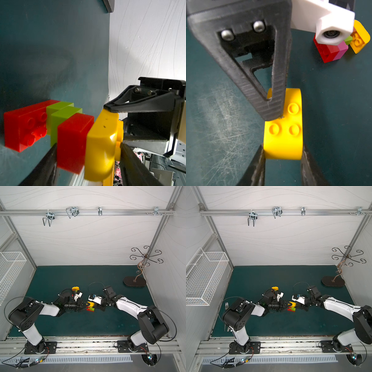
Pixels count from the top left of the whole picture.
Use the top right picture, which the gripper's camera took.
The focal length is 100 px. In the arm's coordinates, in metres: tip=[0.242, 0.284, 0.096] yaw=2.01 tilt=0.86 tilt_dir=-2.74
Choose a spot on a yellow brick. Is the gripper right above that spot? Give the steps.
Yellow brick: pixel (284, 137)
Where the gripper would land: (280, 151)
Offset right in the picture ≈ 0.002 m
Offset up in the picture ≈ 0.011 m
Picture right, in the arm's axes = (cos(yaw), sin(yaw)) = (cos(2.01), sin(2.01)) = (-0.425, 0.905)
Picture up, in the arm's axes = (-sin(yaw), cos(yaw)) = (-0.905, -0.425)
Move = offset right × picture right + offset up × picture up = 0.002 × (-0.425, 0.905) + 0.011 × (-0.905, -0.425) = (-0.011, -0.003) m
Target = tip + move = (0.242, 0.284) + (-0.011, -0.003) = (0.231, 0.281) m
Length of the move = √((-0.011)² + (-0.003)²) = 0.011 m
Lined up (within 0.02 m)? 0.011 < 0.02, so yes
